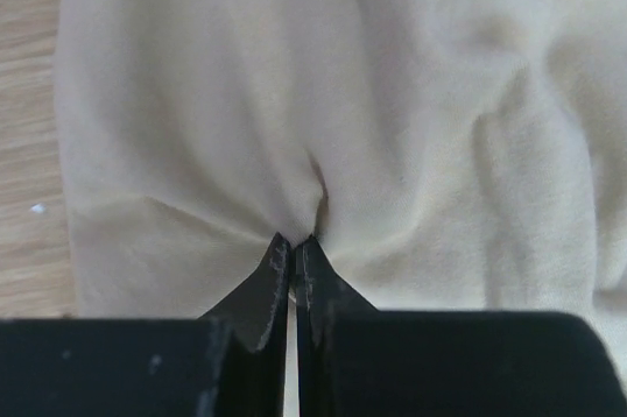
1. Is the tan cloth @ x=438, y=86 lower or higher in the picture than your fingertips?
higher
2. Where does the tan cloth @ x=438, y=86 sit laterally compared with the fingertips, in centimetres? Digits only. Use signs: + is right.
4.6
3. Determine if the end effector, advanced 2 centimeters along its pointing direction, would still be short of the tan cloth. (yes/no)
yes
